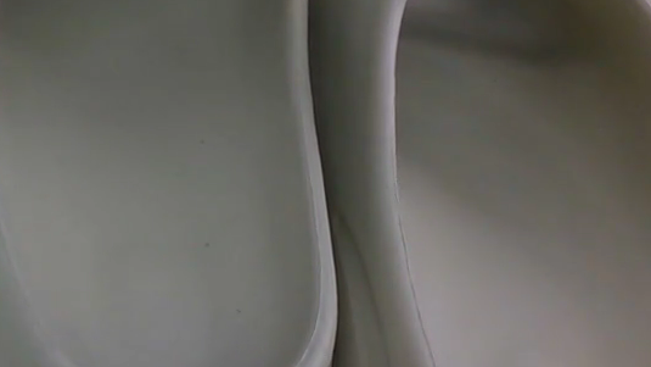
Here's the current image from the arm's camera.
What depth would a depth sensor at the camera report for the spot at (x=163, y=346), in cm?
=> 23
What depth would a depth sensor at the camera report for the spot at (x=372, y=144), in cm?
=> 26
What depth would a depth sensor at the camera report for the spot at (x=29, y=237), in cm?
=> 24
